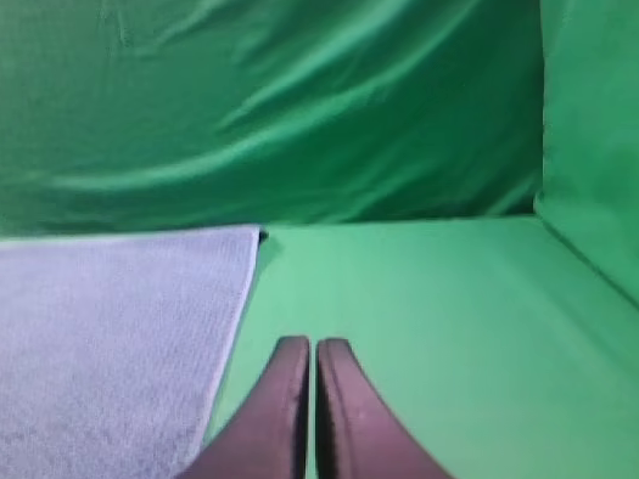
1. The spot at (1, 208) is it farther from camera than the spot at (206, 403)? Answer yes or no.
Yes
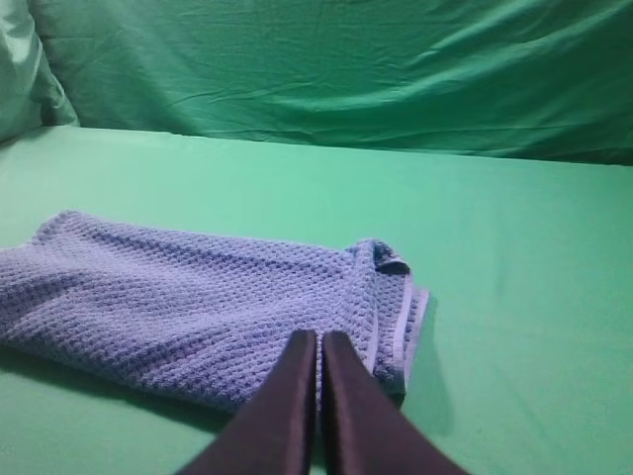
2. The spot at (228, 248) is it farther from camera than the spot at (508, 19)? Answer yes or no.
No
